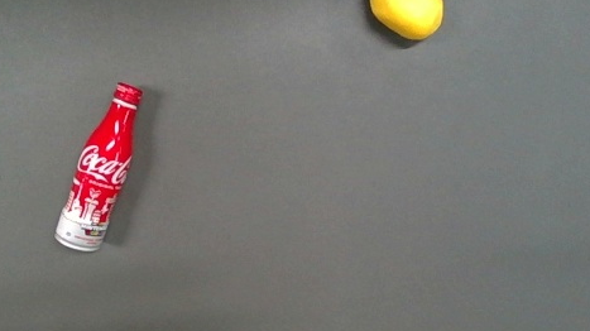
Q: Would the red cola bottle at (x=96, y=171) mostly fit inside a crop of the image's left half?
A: Yes.
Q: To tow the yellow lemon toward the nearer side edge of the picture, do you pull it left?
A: No.
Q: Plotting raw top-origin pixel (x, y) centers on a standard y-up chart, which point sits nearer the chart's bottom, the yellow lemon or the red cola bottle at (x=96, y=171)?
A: The yellow lemon.
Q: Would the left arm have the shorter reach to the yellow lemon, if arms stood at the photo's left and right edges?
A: No.
